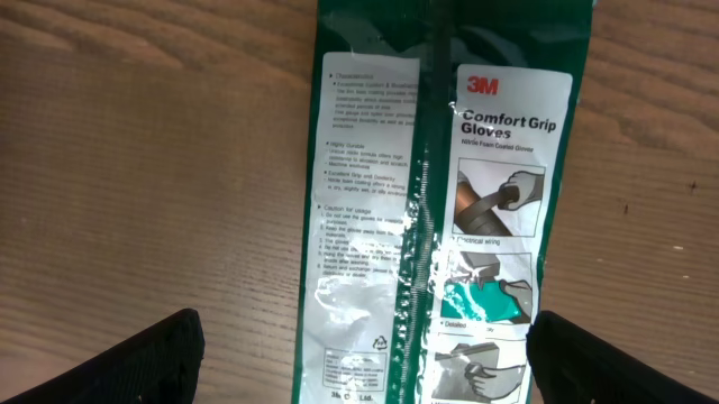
The gripper's remaining advance to be level with the glove package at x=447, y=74 is five inches.
In the gripper frame, the vertical correction needed to align with the glove package is two inches up.
